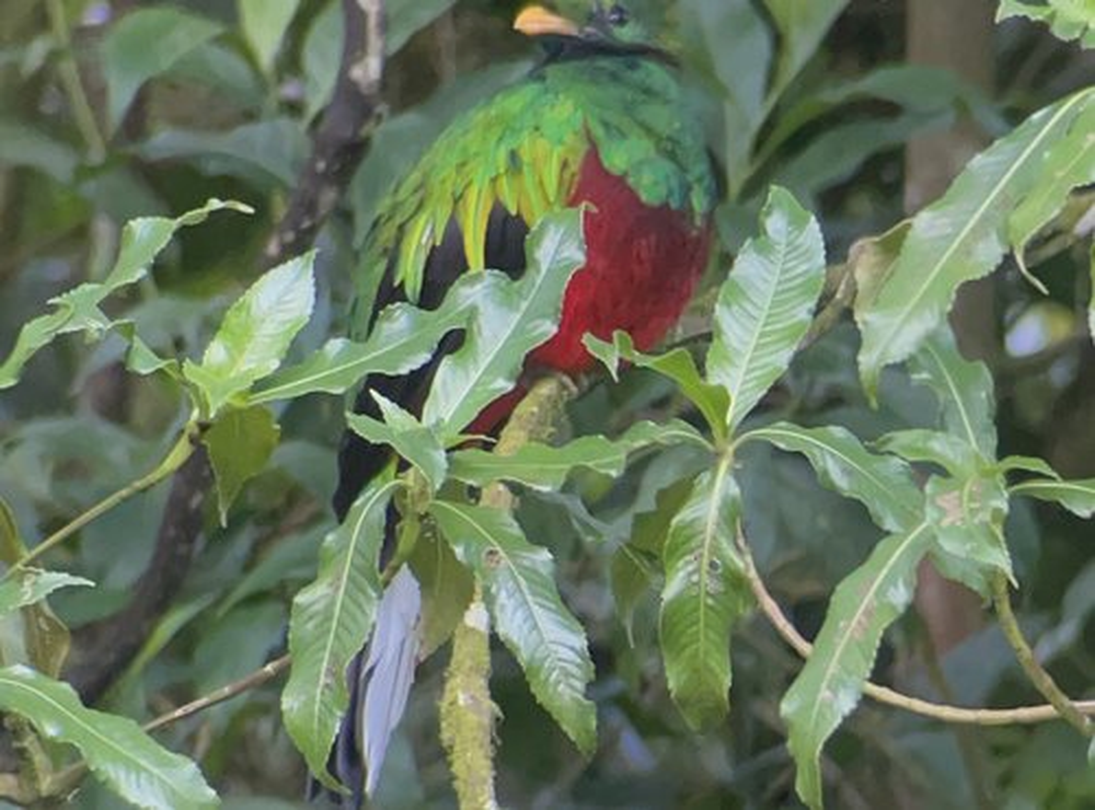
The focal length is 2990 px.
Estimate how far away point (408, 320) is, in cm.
109.4
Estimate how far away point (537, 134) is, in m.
1.57
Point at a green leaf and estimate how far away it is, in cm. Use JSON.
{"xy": [333, 625], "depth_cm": 106.0}
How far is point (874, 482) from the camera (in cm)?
108.7
